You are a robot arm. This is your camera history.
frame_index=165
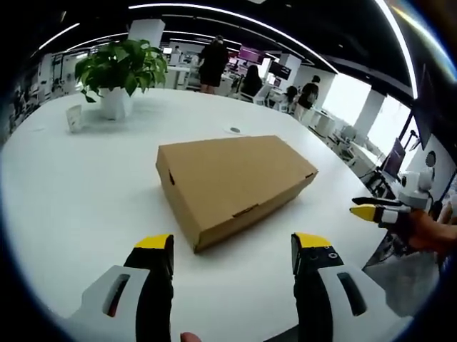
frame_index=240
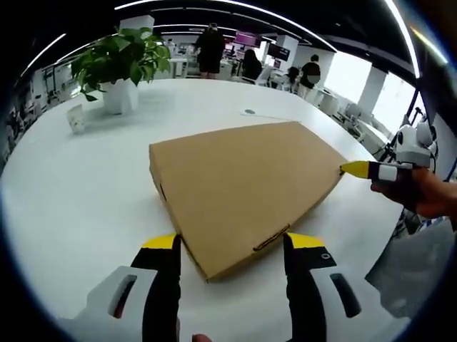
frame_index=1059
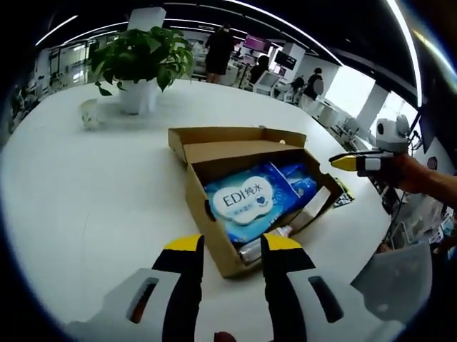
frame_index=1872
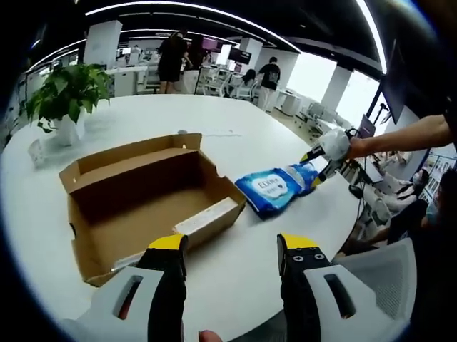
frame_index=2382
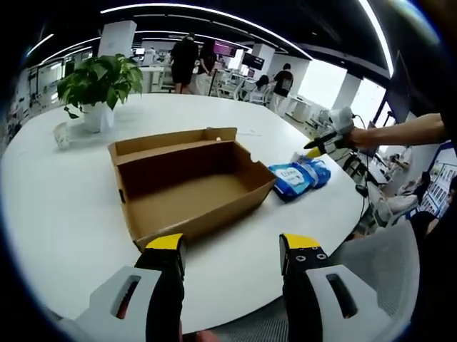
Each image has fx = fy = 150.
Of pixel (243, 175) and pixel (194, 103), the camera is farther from pixel (194, 103).
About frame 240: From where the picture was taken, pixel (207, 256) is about 9.2 cm away.
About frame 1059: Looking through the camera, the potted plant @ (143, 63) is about 27.0 cm away.
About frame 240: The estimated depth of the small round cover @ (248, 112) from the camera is 53.0 cm.
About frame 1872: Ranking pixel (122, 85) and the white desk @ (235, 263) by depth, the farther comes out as pixel (122, 85).
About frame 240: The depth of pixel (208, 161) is 15.5 cm.
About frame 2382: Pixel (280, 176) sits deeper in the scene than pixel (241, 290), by 22.4 cm.
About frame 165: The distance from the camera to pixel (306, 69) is 512.6 cm.
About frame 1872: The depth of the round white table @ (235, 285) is 20.4 cm.
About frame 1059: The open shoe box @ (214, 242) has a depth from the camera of 17.5 cm.
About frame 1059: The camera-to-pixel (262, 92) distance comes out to 251.1 cm.
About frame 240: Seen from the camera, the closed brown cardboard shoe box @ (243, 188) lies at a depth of 14.0 cm.
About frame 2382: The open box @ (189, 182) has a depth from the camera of 35.2 cm.
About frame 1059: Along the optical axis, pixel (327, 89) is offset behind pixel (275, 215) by 413.8 cm.
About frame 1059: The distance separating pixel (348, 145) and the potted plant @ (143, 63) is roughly 488.9 cm.
